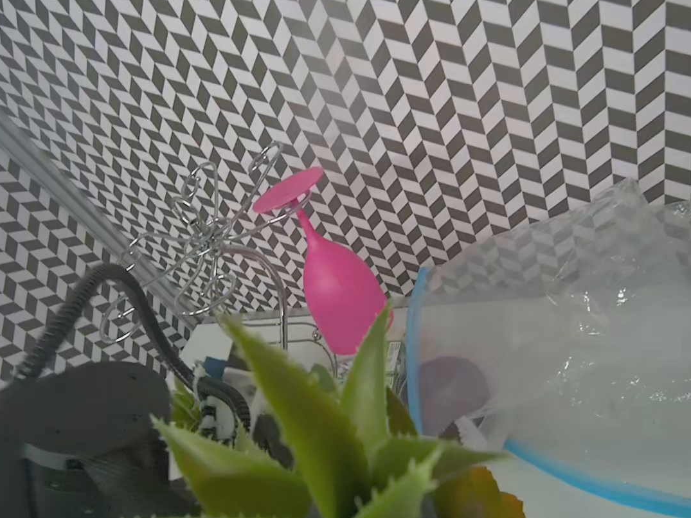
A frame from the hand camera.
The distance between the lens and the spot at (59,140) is 70.7 centimeters.
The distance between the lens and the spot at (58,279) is 76.6 centimeters.
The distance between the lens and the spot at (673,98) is 43.2 centimeters.
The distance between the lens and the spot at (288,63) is 49.9 centimeters.
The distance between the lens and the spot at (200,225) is 76.1 centimeters.
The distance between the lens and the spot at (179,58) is 53.3 centimeters.
